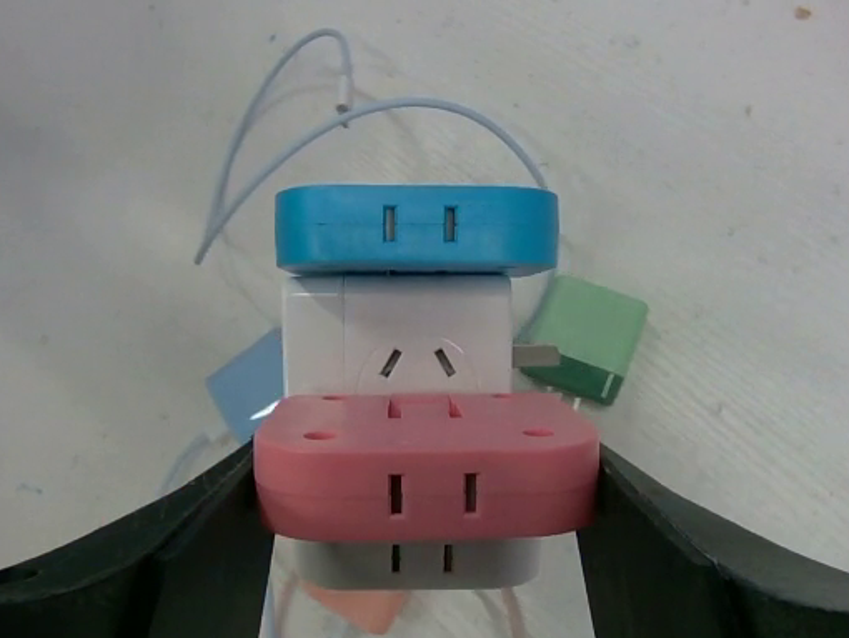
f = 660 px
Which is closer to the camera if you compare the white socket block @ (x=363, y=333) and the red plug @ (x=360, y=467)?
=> The red plug.
